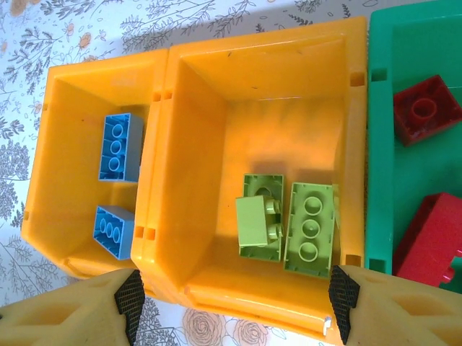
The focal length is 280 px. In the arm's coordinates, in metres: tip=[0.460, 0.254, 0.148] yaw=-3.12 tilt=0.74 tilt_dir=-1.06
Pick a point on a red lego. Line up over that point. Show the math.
Red lego: pixel (426, 108)
Spot straight below the gripper: (300, 252)
Offset right in the picture ≈ 0.086 m
Offset up in the picture ≈ 0.088 m
Picture right, in the arm's axes = (cos(yaw), sin(yaw)) = (cos(-3.12), sin(-3.12)) = (-1.000, -0.022)
Picture up, in the arm's axes = (-sin(yaw), cos(yaw)) = (0.022, -1.000)
Move = offset right × picture right + offset up × picture up = 0.086 × (-1.000, -0.022) + 0.088 × (0.022, -1.000) = (-0.084, -0.090) m
Target = tip + move = (0.460, 0.254) + (-0.084, -0.090) = (0.376, 0.164) m
Distance to move = √((-0.084)² + (-0.090)²) = 0.123 m
Lined up already (within 0.02 m)? 0.123 ≥ 0.02, so no
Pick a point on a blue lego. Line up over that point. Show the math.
Blue lego: pixel (123, 137)
Spot straight below the gripper: (300, 252)
Offset right in the picture ≈ -0.157 m
Offset up in the picture ≈ 0.105 m
Picture right, in the arm's axes = (cos(yaw), sin(yaw)) = (cos(-3.12), sin(-3.12)) = (-1.000, -0.022)
Picture up, in the arm's axes = (-sin(yaw), cos(yaw)) = (0.022, -1.000)
Move = offset right × picture right + offset up × picture up = -0.157 × (-1.000, -0.022) + 0.105 × (0.022, -1.000) = (0.159, -0.102) m
Target = tip + move = (0.460, 0.254) + (0.159, -0.102) = (0.619, 0.152) m
Distance to move = √(0.159² + (-0.102)²) = 0.189 m
Lined up already (within 0.02 m)? 0.189 ≥ 0.02, so no
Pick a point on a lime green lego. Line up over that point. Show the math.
Lime green lego: pixel (312, 220)
Spot straight below the gripper: (300, 252)
Offset right in the picture ≈ 0.010 m
Offset up in the picture ≈ 0.023 m
Picture right, in the arm's axes = (cos(yaw), sin(yaw)) = (cos(-3.12), sin(-3.12)) = (-1.000, -0.022)
Picture up, in the arm's axes = (-sin(yaw), cos(yaw)) = (0.022, -1.000)
Move = offset right × picture right + offset up × picture up = 0.010 × (-1.000, -0.022) + 0.023 × (0.022, -1.000) = (-0.009, -0.023) m
Target = tip + move = (0.460, 0.254) + (-0.009, -0.023) = (0.451, 0.231) m
Distance to move = √((-0.009)² + (-0.023)²) = 0.025 m
Lined up already (within 0.02 m)? 0.025 ≥ 0.02, so no
